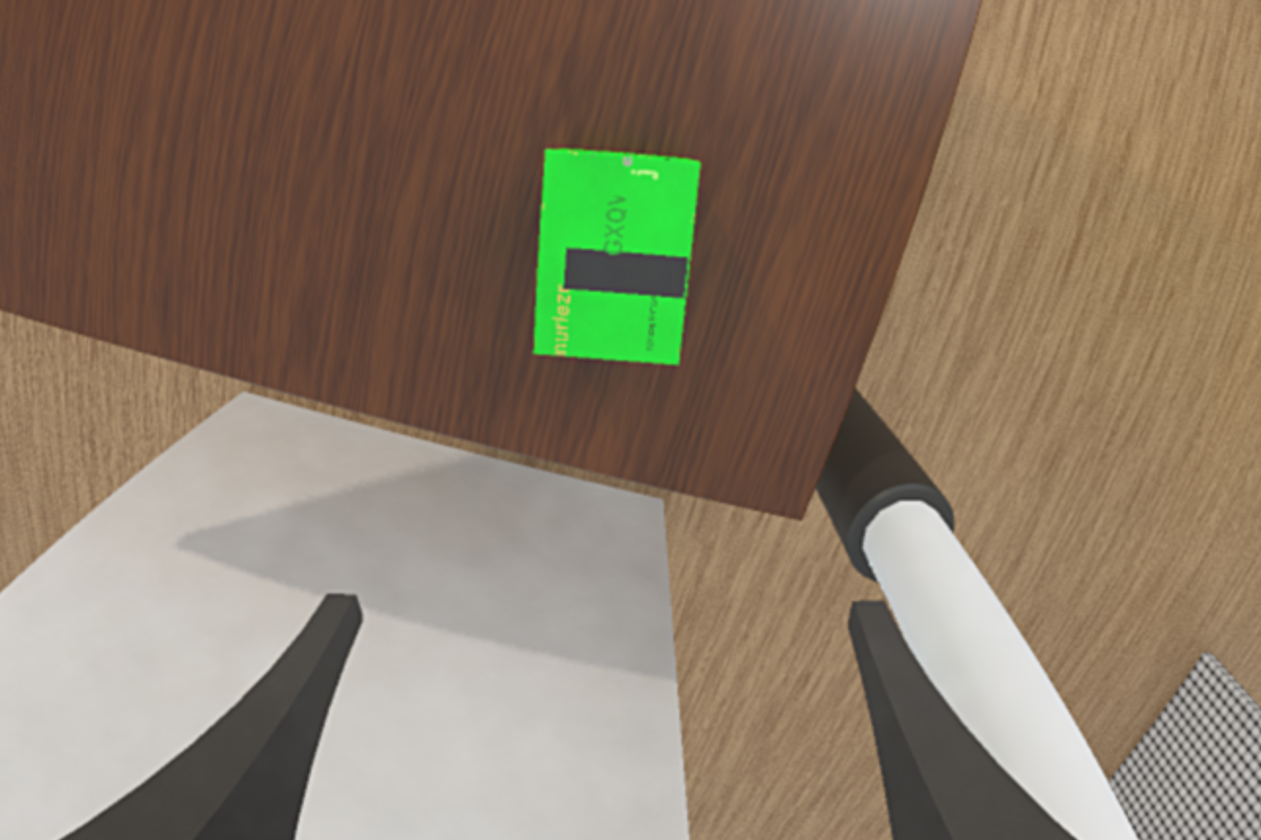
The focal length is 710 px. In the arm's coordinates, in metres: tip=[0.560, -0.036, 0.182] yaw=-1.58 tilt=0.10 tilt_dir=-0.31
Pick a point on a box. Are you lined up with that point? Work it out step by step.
Box: pixel (613, 255)
Spot straight below the gripper: (624, 285)
Offset right in the image ≈ -0.005 m
Offset up in the image ≈ 0.016 m
Image right, in the arm's axes = (cos(yaw), sin(yaw)) = (cos(-1.58), sin(-1.58)) = (-0.009, -1.000)
Image up, in the arm's axes = (-sin(yaw), cos(yaw)) = (1.000, -0.009)
Move = offset right × image right + offset up × image up = -0.005 × (-0.009, -1.000) + 0.016 × (1.000, -0.009) = (0.016, 0.005) m
Target = tip + move = (0.560, -0.036) + (0.016, 0.005) = (0.576, -0.031) m
Distance to move = √(0.016² + 0.005²) = 0.017 m
Lined up (within 0.02 m)? 0.017 < 0.02, so yes
